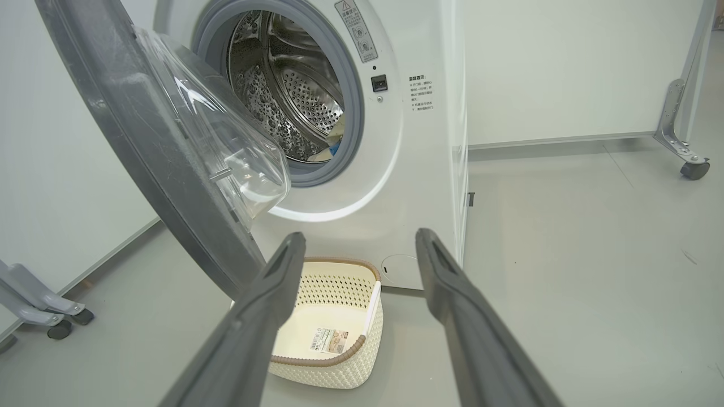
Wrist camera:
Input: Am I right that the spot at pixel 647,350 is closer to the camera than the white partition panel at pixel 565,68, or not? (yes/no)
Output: yes
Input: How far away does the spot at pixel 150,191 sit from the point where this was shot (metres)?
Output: 0.195 m
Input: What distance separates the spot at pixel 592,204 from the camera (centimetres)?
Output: 74.0 cm
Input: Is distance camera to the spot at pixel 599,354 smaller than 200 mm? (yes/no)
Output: no
